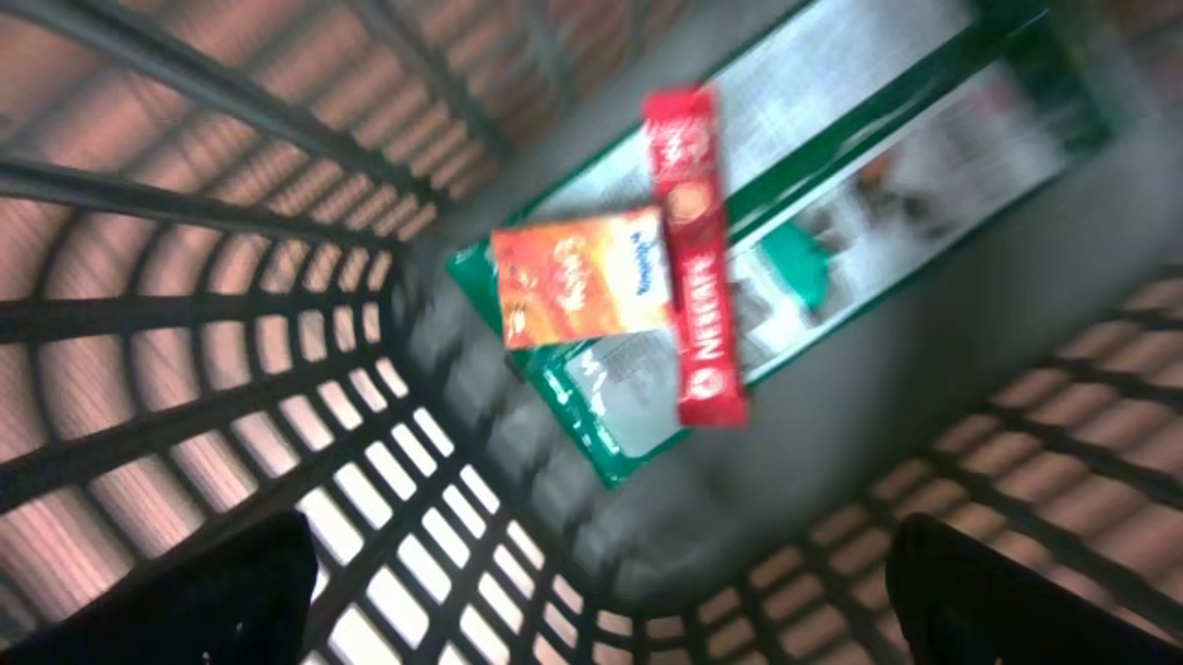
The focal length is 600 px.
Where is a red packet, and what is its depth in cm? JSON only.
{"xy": [679, 109], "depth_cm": 28.2}
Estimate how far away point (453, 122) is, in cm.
18.7
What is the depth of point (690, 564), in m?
0.318
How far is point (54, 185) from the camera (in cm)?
10.4
